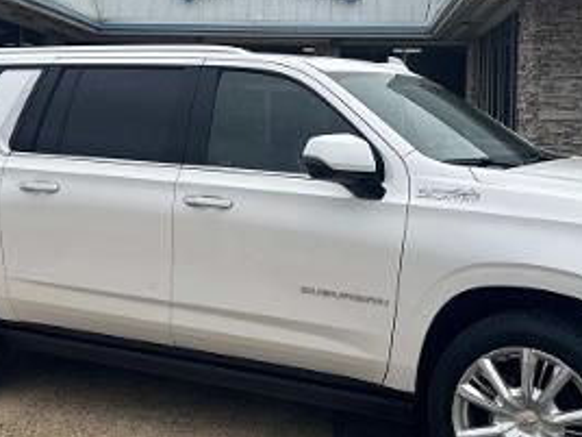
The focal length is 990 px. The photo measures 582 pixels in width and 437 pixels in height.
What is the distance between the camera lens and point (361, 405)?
440cm

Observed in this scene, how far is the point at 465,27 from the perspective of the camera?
16.4 metres

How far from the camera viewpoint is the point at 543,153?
206 inches

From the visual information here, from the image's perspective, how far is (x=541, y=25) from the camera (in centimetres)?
1140

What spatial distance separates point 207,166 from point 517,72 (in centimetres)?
843

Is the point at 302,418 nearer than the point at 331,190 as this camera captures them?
No

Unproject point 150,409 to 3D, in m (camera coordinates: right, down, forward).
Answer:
(-0.75, 1.03, 5.47)

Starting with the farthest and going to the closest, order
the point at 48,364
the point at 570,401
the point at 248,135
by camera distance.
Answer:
the point at 48,364
the point at 248,135
the point at 570,401

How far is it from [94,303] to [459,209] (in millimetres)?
2005

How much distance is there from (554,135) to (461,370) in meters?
7.92

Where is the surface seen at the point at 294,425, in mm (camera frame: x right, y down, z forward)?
(21, 1062, 5188)

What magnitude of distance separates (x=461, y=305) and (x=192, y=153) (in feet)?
5.07

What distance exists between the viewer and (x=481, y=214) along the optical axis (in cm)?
407

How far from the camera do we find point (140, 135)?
5.06 m

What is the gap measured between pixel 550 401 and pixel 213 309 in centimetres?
162

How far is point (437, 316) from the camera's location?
4.18 meters

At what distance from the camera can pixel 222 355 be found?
15.6 ft

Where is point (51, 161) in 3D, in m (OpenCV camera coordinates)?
(-1.27, -0.30, 5.28)

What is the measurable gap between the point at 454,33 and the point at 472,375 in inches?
552

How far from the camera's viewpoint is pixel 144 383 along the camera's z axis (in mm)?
5956

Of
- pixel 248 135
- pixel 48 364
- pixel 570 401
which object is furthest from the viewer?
pixel 48 364

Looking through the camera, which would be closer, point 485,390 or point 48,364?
point 485,390

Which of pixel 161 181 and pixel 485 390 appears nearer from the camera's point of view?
pixel 485 390
